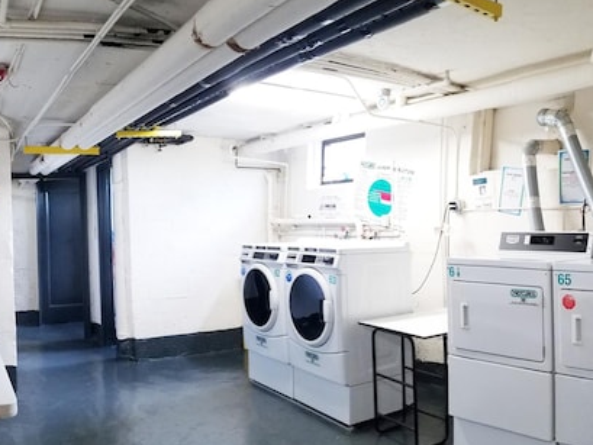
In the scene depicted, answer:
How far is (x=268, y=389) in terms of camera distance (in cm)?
463

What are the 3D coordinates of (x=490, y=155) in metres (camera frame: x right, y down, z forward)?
(1.47, -0.51, 4.16)

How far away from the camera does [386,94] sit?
13.1ft

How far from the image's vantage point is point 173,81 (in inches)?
103

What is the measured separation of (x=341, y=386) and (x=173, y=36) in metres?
2.60

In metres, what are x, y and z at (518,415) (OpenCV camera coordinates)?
(1.21, 1.05, 2.97)

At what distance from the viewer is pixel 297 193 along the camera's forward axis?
622cm

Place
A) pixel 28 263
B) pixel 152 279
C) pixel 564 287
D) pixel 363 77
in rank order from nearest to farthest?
pixel 564 287 < pixel 363 77 < pixel 152 279 < pixel 28 263

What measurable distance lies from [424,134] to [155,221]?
9.65ft

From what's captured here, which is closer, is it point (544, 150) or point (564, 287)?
point (564, 287)

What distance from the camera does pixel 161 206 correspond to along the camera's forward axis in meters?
5.83

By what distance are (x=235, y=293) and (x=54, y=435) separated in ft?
9.12

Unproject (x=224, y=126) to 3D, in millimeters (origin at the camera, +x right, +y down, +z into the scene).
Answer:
(-730, -958, 5402)

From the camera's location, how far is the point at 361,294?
12.8 ft

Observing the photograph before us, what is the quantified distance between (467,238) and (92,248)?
194 inches

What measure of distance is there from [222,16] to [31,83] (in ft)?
7.30

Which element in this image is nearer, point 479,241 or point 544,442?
point 544,442

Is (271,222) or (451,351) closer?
(451,351)

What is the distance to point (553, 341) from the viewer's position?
286cm

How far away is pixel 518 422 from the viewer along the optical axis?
297cm

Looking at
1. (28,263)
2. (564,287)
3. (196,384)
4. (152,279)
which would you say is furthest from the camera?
(28,263)

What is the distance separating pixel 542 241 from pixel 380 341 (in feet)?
4.32

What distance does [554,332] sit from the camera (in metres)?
2.86
